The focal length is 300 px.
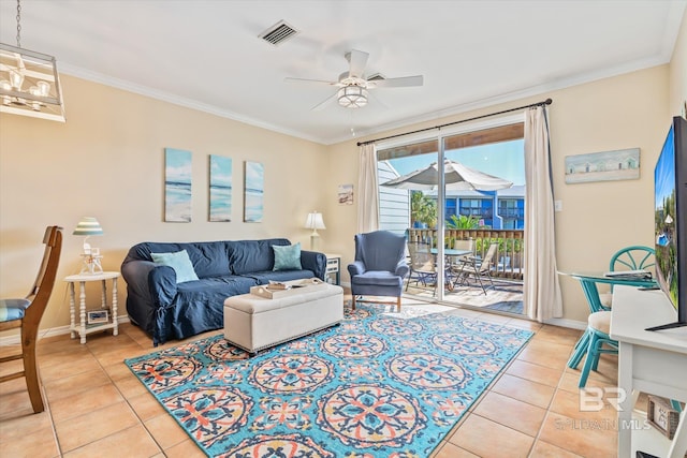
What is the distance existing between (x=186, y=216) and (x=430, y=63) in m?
3.36

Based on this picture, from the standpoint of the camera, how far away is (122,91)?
11.2 ft

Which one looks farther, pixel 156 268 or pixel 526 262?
pixel 526 262

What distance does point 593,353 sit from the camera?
2.12 meters

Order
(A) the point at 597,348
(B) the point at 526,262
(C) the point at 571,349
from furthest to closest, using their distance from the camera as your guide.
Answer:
(B) the point at 526,262, (C) the point at 571,349, (A) the point at 597,348

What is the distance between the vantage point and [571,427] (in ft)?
5.48

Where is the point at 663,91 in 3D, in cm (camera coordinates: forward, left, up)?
(283, -298, 128)

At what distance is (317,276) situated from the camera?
4363 mm

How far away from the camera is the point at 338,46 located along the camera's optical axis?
2719 millimetres

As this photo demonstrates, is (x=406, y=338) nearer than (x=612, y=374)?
No

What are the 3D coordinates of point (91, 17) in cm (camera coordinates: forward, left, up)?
(234, 193, 162)

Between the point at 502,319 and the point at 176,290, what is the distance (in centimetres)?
360

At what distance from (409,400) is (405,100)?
11.2 feet

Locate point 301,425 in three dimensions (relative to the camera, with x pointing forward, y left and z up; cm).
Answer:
(166, 23, -107)

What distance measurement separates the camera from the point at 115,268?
338cm

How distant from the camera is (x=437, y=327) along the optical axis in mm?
3260

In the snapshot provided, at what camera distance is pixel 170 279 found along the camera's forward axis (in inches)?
111

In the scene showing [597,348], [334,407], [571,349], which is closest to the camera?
[334,407]

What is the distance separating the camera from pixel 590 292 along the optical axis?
93.6 inches

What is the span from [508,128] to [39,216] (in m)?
5.32

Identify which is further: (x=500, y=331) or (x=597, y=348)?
(x=500, y=331)

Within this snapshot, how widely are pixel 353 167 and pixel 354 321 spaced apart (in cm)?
290

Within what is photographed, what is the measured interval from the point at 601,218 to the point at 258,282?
12.4 ft
